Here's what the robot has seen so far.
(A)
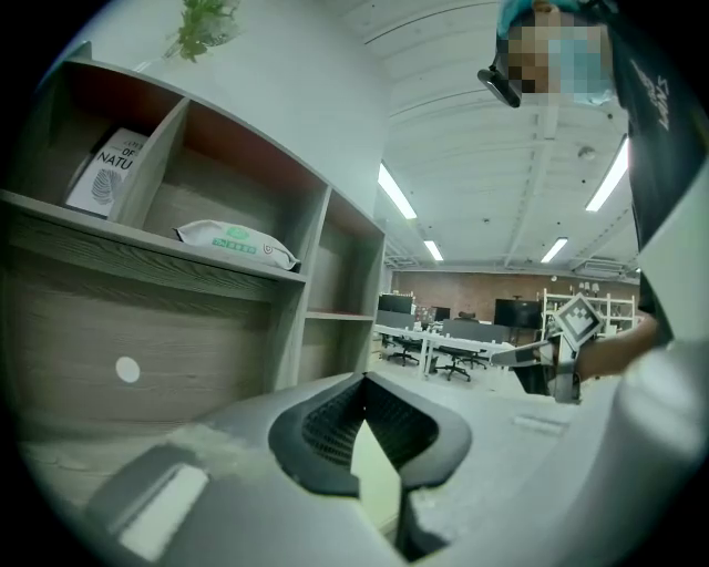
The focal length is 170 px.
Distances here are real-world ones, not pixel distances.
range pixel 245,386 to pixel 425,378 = 9.5 ft
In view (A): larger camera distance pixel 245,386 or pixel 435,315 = pixel 435,315
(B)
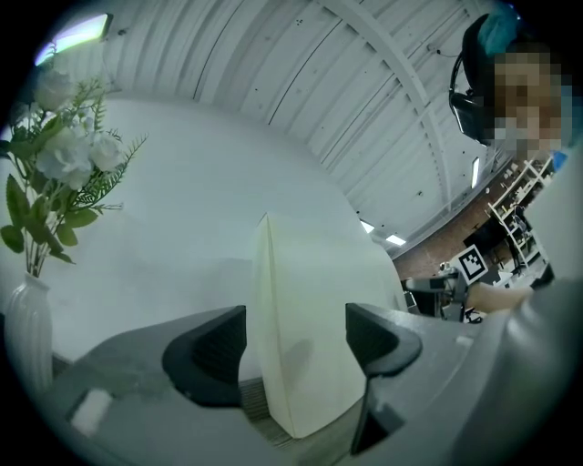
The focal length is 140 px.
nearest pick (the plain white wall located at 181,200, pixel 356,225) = the plain white wall located at 181,200
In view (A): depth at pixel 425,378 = 8.2 ft
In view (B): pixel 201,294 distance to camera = 0.5 ft
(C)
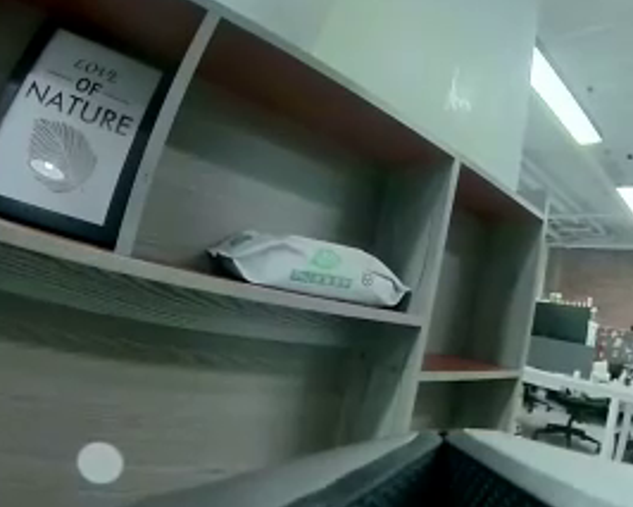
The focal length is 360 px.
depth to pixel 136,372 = 1.2 ft
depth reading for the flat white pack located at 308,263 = 1.1 ft
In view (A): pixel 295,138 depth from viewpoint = 1.2 ft
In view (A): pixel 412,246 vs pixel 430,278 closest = pixel 412,246
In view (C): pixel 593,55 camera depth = 5.6 ft
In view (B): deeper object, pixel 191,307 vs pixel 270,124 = pixel 270,124
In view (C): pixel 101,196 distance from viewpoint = 1.1 ft
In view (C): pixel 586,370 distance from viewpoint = 6.3 ft
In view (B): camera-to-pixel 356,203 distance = 7.5 ft
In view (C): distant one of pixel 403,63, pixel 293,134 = pixel 403,63
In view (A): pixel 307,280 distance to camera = 1.0 ft
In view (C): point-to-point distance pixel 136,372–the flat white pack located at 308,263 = 0.7 ft
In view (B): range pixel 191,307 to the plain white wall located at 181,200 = 0.7 ft
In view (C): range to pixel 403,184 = 1.6 ft
